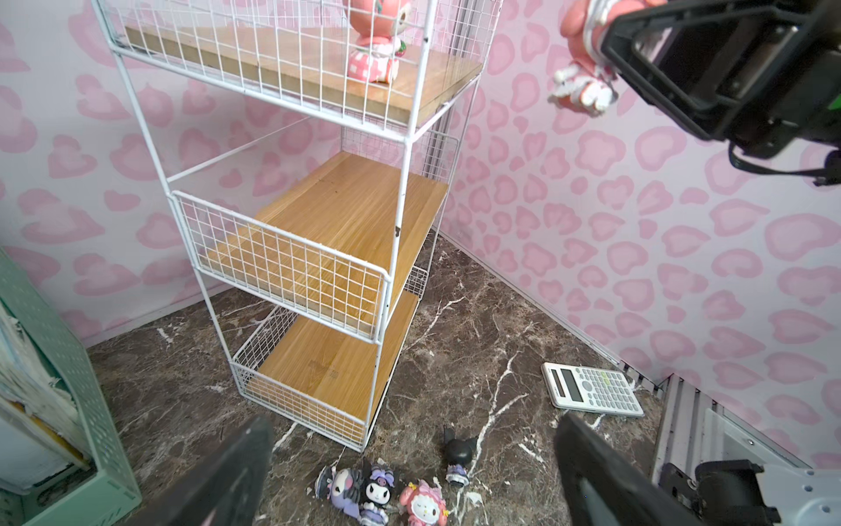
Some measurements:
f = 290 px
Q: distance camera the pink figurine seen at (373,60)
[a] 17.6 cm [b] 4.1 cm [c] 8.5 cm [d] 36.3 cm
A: a
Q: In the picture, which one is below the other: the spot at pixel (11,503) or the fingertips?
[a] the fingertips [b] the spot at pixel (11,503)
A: b
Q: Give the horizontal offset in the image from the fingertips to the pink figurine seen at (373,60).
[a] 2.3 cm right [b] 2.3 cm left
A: b
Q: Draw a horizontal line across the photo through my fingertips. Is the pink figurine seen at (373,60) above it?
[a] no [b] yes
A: b
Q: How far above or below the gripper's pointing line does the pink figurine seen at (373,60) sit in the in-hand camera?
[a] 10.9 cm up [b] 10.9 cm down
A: a
